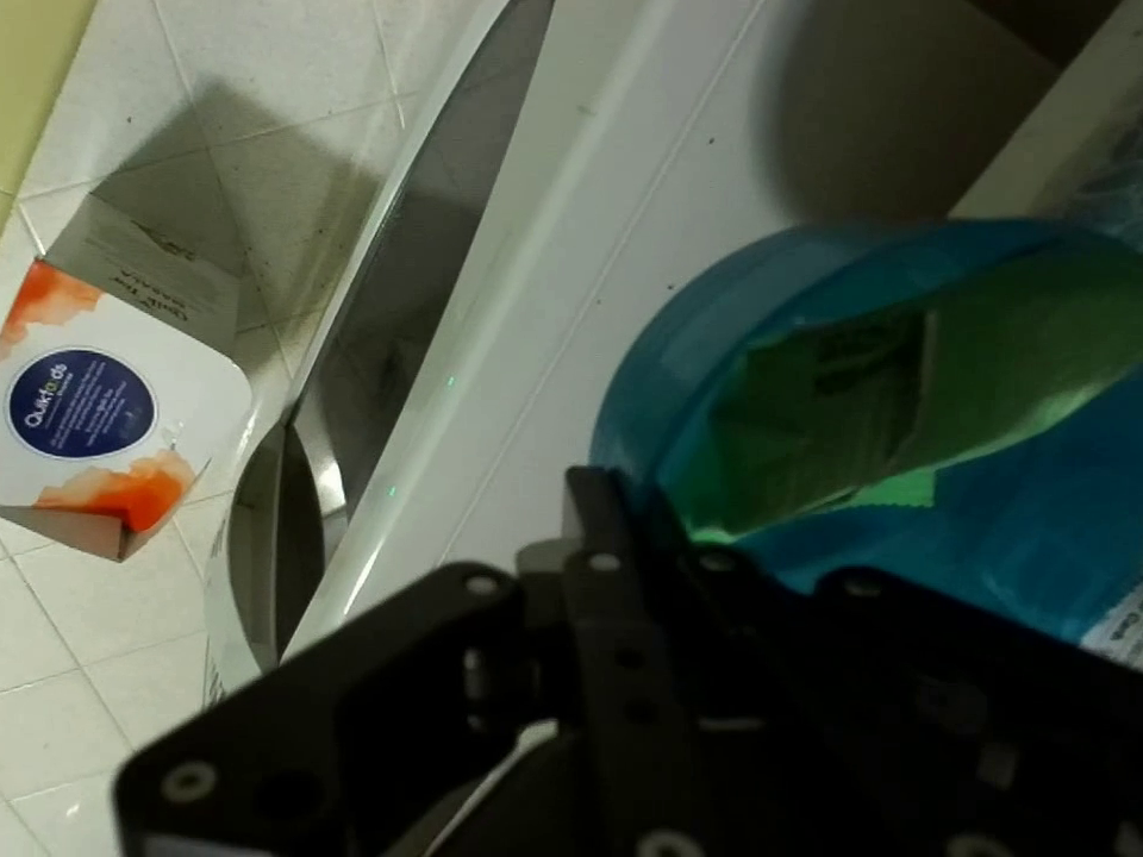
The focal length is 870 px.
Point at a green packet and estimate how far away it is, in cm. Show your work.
Location: (884, 393)
Endpoints: (905, 300), (960, 462)
Apparent size = sqrt((960 - 905)^2 + (462 - 300)^2) = 171 px
Real size: about 2.9 cm
Depth = focal length * real size / apparent size = 870 * 2.9 / 171 = 14.8 cm
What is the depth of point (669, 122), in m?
0.263
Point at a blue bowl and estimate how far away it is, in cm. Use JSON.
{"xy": [1026, 525], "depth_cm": 19.4}
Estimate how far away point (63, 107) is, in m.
0.464
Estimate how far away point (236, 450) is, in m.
0.578
